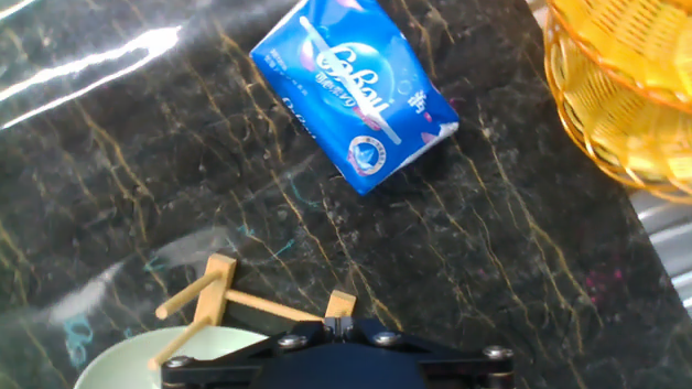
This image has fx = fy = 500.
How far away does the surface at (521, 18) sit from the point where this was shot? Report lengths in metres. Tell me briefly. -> The surface at (521, 18) appears at a camera distance of 0.385 m.
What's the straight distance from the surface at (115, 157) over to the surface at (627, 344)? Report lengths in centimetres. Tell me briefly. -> The distance of the surface at (115, 157) from the surface at (627, 344) is about 46.9 cm.
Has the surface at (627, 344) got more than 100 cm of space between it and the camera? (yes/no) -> no
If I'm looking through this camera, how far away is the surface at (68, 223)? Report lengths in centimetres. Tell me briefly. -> The camera is separated from the surface at (68, 223) by 47.0 cm.
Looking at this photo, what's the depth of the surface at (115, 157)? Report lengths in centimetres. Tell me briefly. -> The surface at (115, 157) lies at roughly 45.2 cm from the camera.
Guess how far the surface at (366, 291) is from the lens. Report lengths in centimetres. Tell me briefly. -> The camera is separated from the surface at (366, 291) by 43.8 cm.
